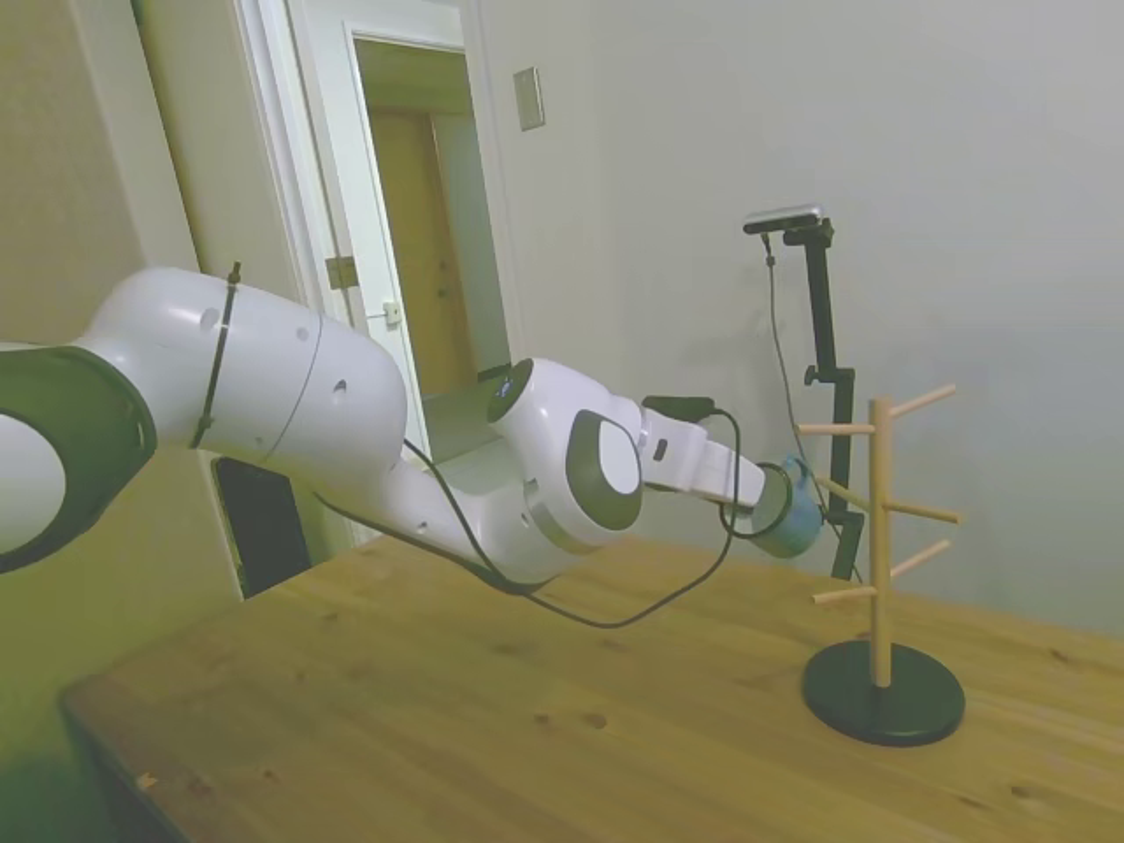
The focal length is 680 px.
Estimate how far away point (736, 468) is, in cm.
63.7
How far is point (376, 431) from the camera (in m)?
0.50
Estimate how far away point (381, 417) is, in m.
0.51
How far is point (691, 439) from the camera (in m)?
0.63
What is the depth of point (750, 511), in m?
0.78
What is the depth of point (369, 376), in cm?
49.5
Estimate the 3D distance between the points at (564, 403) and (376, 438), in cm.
16.9
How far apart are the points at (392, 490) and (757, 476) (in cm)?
33.9
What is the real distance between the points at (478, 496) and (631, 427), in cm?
15.7
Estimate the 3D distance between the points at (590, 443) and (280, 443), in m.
0.26
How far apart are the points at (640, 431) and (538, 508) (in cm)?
13.5
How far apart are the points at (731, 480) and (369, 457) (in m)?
0.33
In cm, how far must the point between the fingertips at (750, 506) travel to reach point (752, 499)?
15.2
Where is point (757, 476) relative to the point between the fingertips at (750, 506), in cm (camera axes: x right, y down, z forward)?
-3.3, -4.6, -14.3
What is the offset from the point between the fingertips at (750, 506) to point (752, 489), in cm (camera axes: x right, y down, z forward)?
-3.9, -3.5, -14.6
